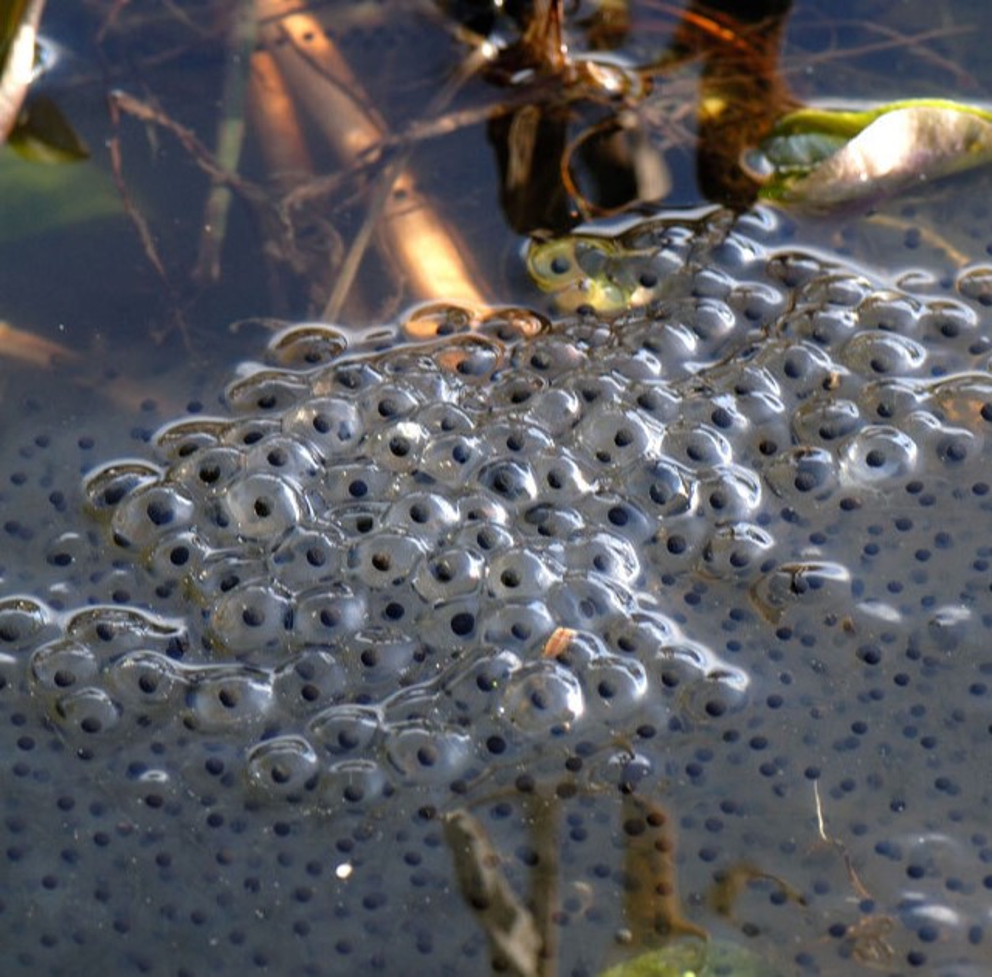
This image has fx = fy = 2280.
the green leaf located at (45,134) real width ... 0.8 centimeters
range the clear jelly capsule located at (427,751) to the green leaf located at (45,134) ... 10.9 centimeters
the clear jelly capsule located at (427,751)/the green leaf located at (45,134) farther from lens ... the green leaf
